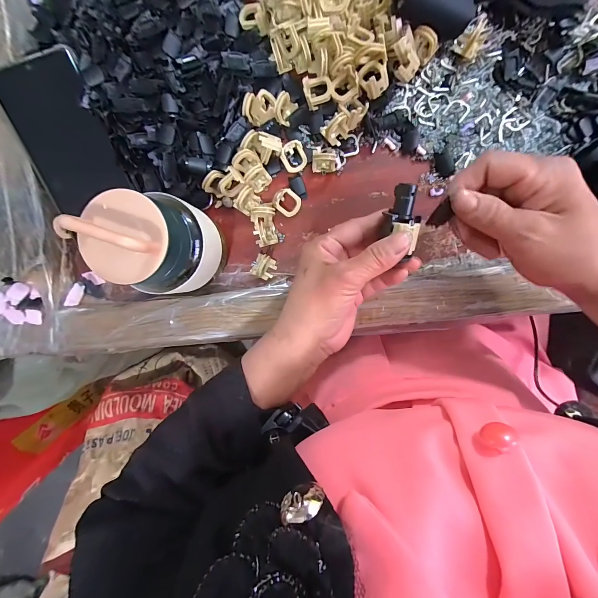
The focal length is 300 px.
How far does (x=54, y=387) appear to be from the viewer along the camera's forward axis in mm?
497

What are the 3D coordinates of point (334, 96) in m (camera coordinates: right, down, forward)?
(0.031, -0.177, 0.265)

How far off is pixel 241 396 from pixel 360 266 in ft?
0.387

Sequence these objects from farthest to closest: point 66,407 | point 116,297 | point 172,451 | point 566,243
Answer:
point 66,407 → point 116,297 → point 172,451 → point 566,243

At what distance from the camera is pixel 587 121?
0.829 ft

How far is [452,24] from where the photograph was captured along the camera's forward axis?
247 mm

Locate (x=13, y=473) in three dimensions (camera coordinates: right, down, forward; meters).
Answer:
(-0.504, 0.308, 0.536)

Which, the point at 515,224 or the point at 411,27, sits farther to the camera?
the point at 411,27

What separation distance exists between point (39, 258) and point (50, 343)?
0.272 feet

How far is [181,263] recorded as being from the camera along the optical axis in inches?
8.68

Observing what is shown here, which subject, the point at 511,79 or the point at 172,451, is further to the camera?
the point at 511,79

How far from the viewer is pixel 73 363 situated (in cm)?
47.8

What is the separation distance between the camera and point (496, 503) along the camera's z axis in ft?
0.382

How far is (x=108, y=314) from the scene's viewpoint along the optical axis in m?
0.300

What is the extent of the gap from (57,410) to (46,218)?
0.613 m

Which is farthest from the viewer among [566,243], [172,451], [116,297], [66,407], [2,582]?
[2,582]

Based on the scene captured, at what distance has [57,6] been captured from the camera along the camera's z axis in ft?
0.910

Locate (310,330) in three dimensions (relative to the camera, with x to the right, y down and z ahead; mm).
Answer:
(7, 21, 203)

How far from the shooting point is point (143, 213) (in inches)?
7.47

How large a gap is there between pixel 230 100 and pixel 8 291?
27.3 centimetres

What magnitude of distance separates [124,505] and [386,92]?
1.235 ft

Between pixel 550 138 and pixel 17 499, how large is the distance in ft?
3.089
